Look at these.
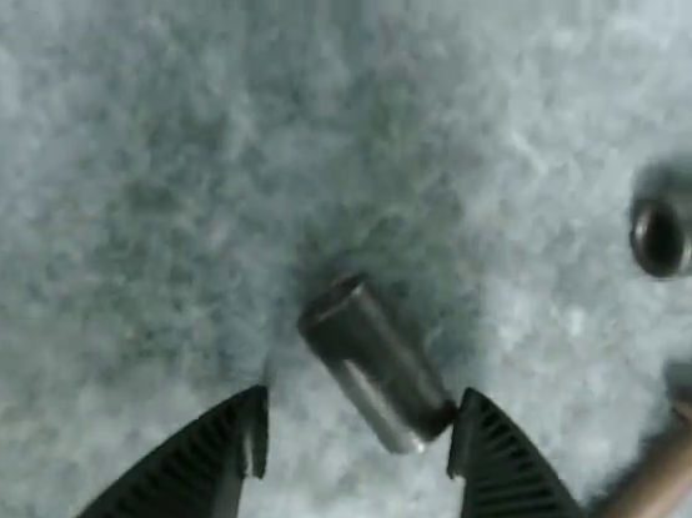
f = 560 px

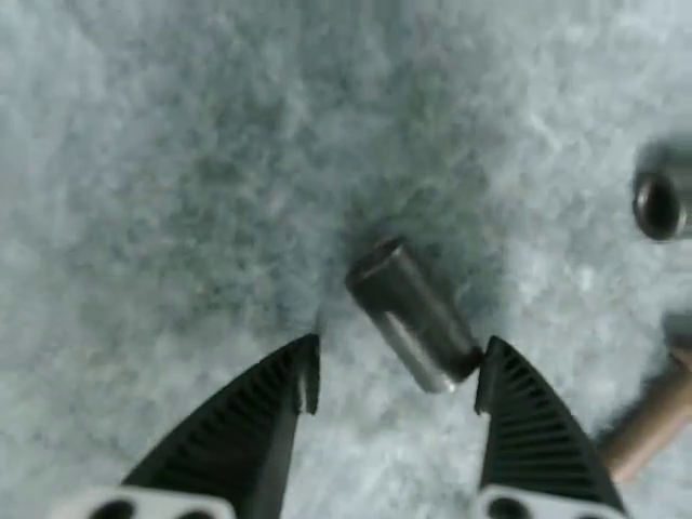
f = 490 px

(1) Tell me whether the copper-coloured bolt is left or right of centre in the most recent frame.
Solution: right
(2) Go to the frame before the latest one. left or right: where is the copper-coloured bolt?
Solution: right
